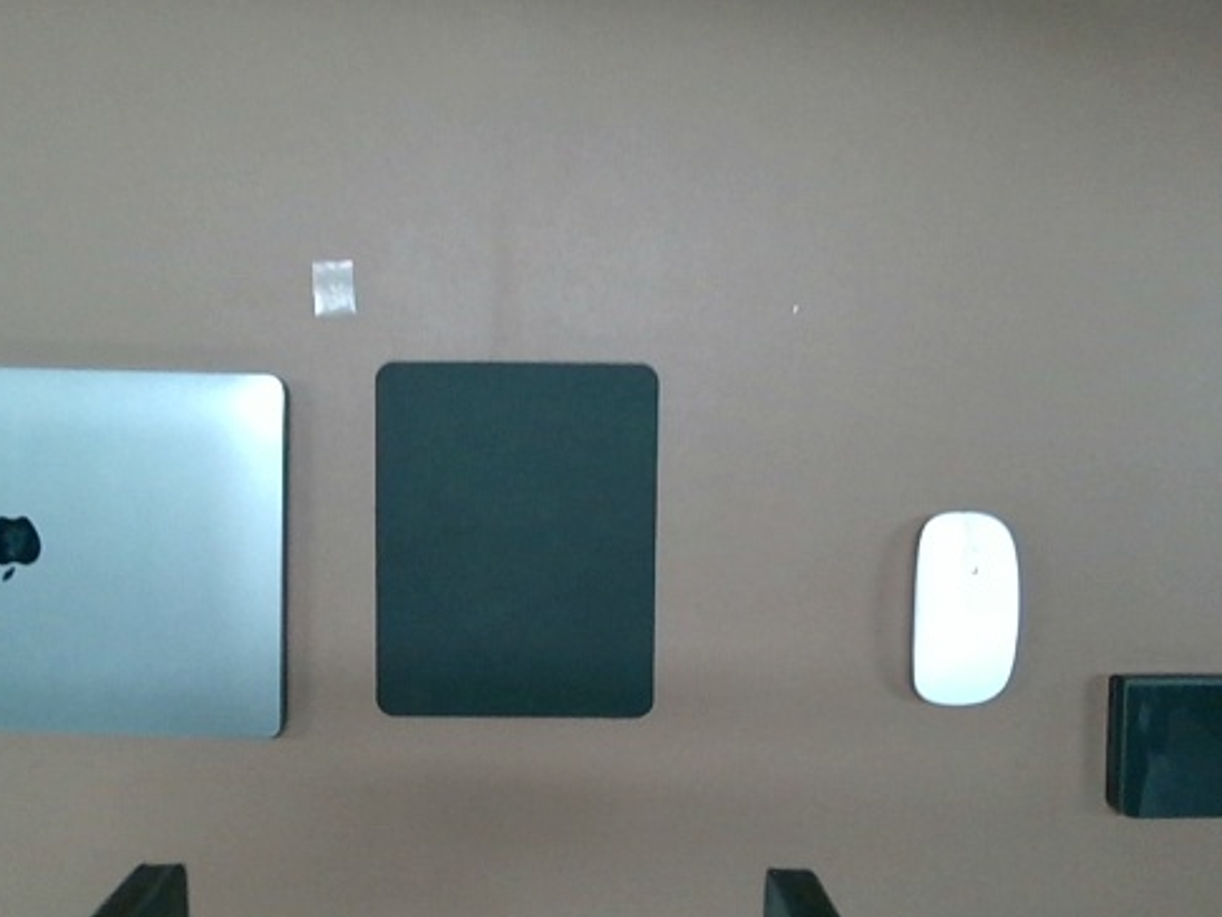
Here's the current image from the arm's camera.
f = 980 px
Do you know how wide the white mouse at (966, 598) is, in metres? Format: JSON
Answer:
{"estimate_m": 0.06}
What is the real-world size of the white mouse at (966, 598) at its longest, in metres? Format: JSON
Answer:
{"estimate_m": 0.11}
